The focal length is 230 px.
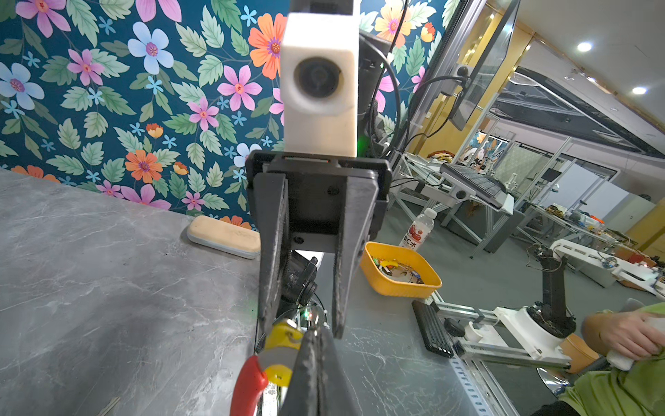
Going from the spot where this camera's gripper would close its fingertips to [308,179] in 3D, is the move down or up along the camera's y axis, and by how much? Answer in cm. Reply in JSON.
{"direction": "up", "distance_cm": 7.0}

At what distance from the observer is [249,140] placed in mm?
630

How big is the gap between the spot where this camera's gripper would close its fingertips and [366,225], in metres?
0.065

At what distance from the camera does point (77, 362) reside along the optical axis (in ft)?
1.028

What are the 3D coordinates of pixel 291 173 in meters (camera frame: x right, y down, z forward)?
(-0.019, -0.023, 0.153)

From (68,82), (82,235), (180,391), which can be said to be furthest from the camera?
(68,82)

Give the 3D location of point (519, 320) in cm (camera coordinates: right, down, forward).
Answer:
(62.5, 31.8, 72.0)

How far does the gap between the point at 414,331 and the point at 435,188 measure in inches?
15.20

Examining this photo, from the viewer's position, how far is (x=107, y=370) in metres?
0.319

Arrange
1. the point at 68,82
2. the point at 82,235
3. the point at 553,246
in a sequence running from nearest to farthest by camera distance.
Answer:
the point at 82,235 → the point at 68,82 → the point at 553,246

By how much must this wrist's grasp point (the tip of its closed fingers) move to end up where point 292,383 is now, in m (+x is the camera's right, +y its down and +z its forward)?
(-0.007, -0.005, -0.027)

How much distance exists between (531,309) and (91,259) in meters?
1.135

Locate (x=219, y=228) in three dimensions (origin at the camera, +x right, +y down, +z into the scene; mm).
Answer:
(-249, 43, 580)

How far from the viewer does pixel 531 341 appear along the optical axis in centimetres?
67.0

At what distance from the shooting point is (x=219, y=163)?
0.649m

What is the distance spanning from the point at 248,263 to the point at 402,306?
1.426 feet

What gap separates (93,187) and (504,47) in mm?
1073

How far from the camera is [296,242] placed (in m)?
0.179

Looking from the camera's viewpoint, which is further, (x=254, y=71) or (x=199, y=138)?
(x=199, y=138)

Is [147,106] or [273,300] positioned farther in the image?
[147,106]

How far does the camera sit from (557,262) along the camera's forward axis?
0.682 meters

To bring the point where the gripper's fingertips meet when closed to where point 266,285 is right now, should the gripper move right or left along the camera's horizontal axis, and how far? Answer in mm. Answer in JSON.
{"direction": "left", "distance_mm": 26}

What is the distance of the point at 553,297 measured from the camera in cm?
67.2

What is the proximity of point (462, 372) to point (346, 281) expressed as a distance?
62.7 centimetres

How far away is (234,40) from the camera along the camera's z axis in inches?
20.47

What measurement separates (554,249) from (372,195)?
0.882 meters

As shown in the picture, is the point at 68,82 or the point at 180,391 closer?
the point at 180,391
